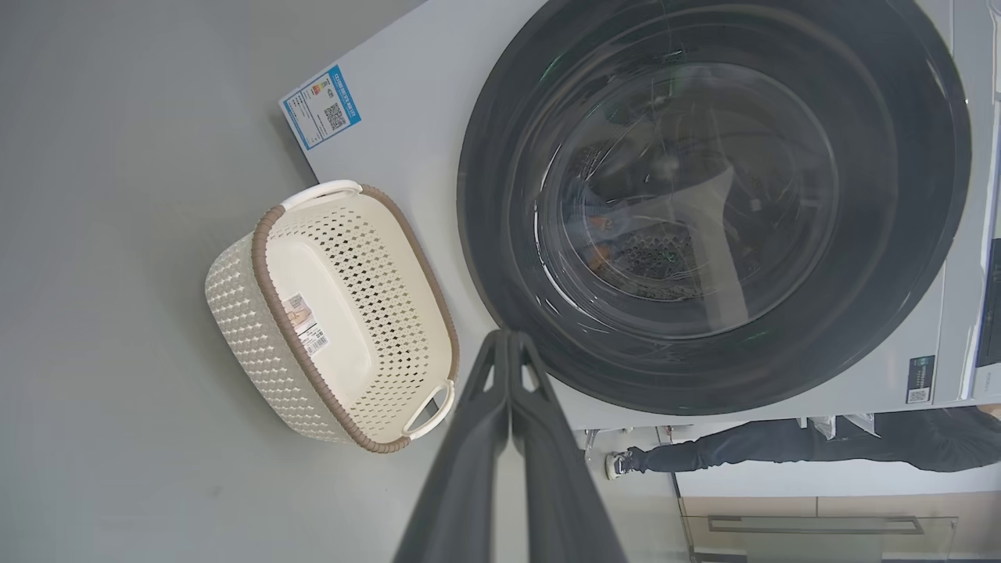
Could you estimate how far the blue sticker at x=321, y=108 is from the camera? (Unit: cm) 43.4 centimeters.
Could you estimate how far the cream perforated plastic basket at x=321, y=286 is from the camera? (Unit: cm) 48.9 centimeters.
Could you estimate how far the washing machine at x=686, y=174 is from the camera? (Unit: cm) 37.5 centimeters.
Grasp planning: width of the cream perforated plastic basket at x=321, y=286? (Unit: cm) 22.8 centimeters.
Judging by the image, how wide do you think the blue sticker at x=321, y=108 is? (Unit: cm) 6.0 centimeters.
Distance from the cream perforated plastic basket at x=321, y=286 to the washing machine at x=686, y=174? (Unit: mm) 445 millimeters.
